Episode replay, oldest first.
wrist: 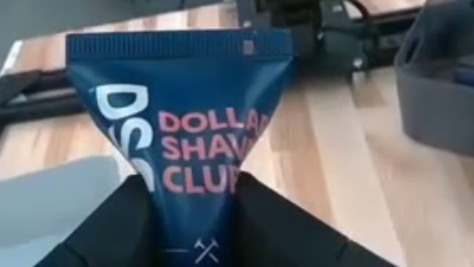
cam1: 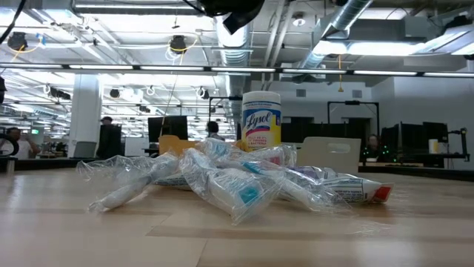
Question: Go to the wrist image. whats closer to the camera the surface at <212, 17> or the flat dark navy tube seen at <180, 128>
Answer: The flat dark navy tube seen at <180, 128>

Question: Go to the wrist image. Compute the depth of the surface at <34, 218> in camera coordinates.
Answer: About 48.5 cm

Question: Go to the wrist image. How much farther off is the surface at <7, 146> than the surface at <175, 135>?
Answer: About 51.2 cm

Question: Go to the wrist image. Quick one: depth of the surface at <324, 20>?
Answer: About 60.1 cm

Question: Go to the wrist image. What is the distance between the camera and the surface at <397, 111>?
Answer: About 56.1 cm

